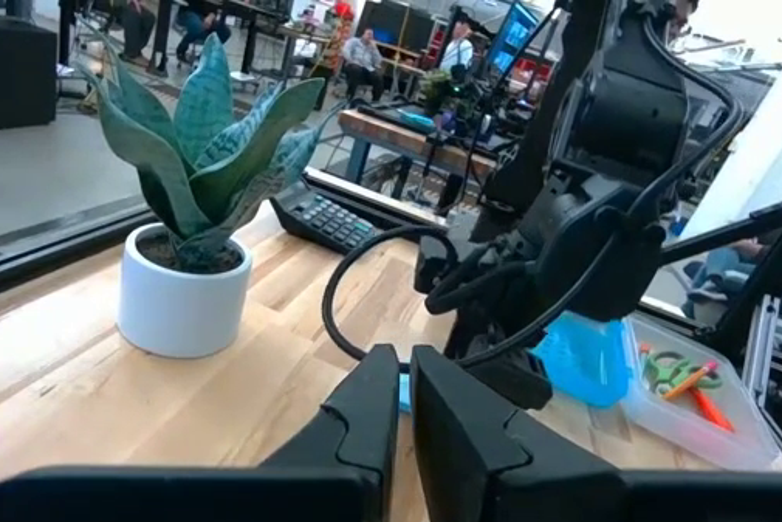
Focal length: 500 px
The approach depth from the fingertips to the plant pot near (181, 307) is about 24.8cm.
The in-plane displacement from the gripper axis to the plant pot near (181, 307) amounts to 14.8cm left and 8.9cm down.
